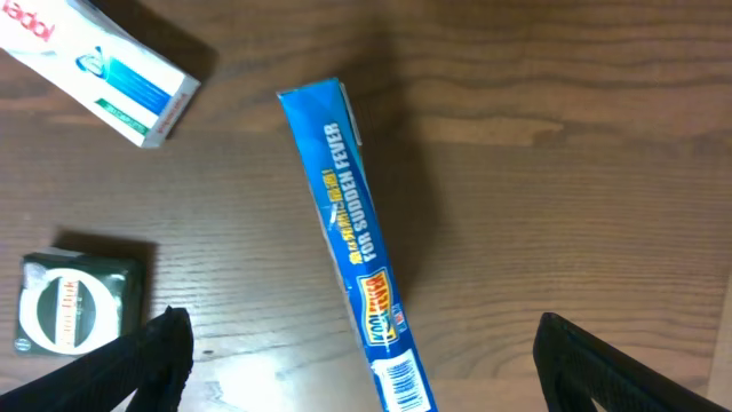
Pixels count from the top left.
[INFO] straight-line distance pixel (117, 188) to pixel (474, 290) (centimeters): 25.8
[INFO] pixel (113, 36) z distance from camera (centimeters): 20.1
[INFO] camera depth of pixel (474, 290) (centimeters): 27.6
